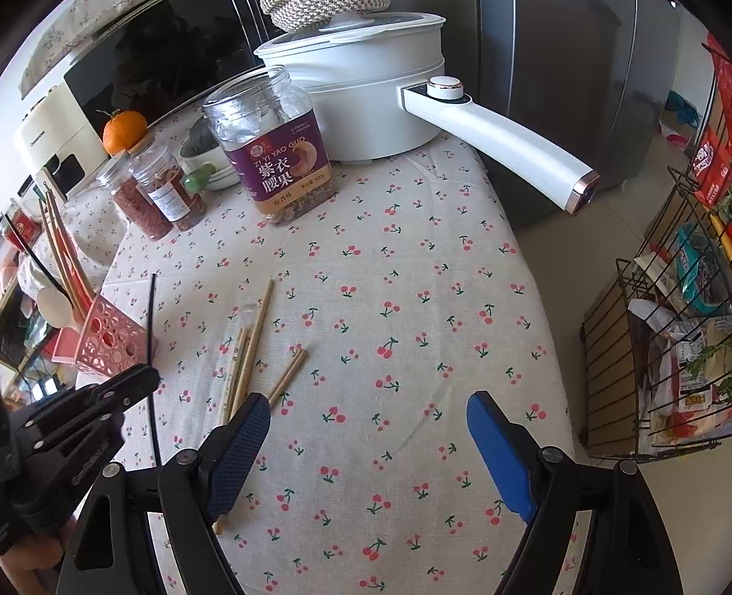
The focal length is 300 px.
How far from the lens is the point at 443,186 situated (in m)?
0.31

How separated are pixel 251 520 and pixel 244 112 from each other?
33.9 cm

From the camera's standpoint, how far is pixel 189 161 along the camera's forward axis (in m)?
0.32

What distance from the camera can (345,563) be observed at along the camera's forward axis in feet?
0.47

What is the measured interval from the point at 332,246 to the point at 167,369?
8.51 inches

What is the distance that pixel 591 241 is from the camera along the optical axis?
59.9 centimetres

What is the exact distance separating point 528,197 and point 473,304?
480 mm

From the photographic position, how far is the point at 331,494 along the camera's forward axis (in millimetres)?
175

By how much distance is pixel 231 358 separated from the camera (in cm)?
24.3

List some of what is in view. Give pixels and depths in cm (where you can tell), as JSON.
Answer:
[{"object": "microwave", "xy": [142, 61]}, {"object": "cherry-print tablecloth", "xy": [396, 286], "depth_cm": 25.6}, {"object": "white electric pot", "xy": [368, 89], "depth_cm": 25.1}, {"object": "cashew jar", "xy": [277, 148], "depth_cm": 24.6}]

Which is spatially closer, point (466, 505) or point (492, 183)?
point (466, 505)

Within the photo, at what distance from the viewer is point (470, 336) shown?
0.22 metres

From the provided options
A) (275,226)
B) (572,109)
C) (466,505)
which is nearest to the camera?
(466,505)

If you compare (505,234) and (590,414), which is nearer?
(505,234)

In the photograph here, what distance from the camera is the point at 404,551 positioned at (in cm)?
14.3

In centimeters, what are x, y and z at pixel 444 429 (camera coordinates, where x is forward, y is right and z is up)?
(18.7, 5.5, -9.2)

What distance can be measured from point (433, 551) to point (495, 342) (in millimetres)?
163

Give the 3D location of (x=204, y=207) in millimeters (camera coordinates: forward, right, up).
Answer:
(365, -230, 132)
